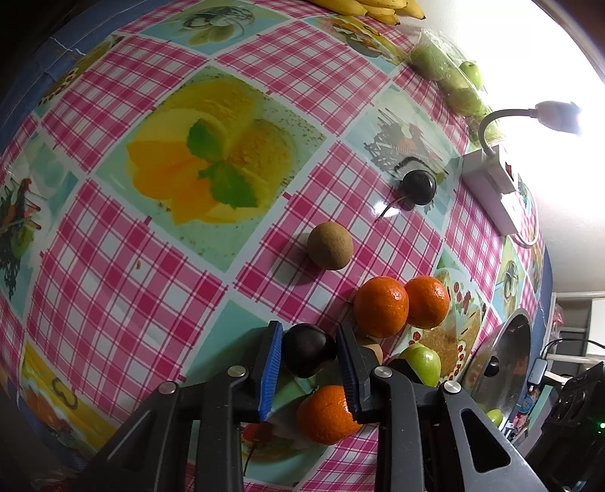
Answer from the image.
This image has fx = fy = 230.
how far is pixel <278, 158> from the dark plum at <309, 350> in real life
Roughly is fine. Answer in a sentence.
It comes to 11 centimetres.

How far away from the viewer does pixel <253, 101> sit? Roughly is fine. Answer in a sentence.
I'd estimate 12 centimetres.

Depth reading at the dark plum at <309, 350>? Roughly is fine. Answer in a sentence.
The dark plum at <309, 350> sits about 11 centimetres away.

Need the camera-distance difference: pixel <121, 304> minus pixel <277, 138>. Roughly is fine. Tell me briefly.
Around -3 centimetres, I think.

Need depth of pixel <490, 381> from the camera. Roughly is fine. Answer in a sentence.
I'd say 22 centimetres.

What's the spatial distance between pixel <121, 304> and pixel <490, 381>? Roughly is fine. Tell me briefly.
Somewhere around 40 centimetres.

